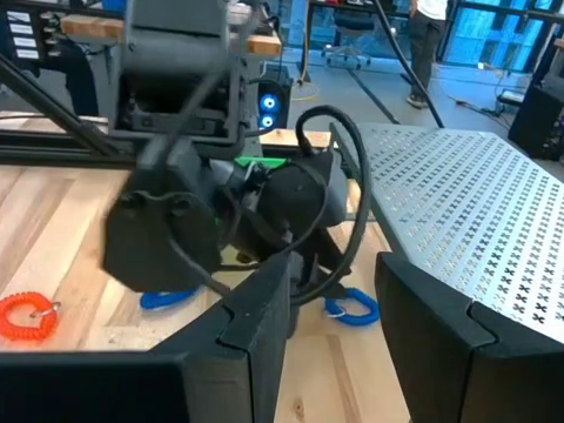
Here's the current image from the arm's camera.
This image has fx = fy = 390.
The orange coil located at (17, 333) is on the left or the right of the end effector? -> Left.
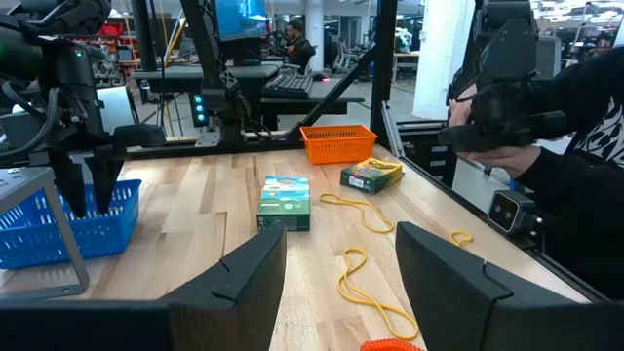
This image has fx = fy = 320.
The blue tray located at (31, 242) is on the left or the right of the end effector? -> Left.
